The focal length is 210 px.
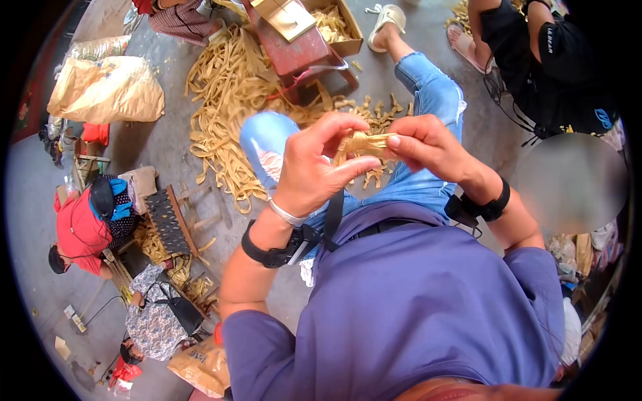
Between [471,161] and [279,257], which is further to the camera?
[279,257]

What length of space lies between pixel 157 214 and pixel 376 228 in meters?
0.926

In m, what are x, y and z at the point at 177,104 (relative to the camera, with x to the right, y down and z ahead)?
(-0.804, -0.528, 0.881)

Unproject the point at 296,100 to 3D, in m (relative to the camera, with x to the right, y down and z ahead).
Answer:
(-0.076, -0.336, 0.658)

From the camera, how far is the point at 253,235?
0.792 ft

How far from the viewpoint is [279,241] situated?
23.7cm

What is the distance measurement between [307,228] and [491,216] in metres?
0.270

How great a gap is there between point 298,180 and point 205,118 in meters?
0.904

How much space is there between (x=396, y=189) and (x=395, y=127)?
0.252 meters

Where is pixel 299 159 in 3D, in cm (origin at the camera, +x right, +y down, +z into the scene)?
(-1.8, -3.5, 18.9)

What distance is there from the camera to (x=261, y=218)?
236mm

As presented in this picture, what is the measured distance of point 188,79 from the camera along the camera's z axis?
0.808m

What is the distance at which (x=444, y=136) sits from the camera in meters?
0.181

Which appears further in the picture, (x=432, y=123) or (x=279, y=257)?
(x=279, y=257)

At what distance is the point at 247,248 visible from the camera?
0.248 metres

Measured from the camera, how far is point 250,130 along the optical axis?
0.358m

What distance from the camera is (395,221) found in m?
0.351

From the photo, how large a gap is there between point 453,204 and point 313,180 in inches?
8.66

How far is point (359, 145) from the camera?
0.685 feet

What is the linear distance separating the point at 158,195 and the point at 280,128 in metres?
0.721
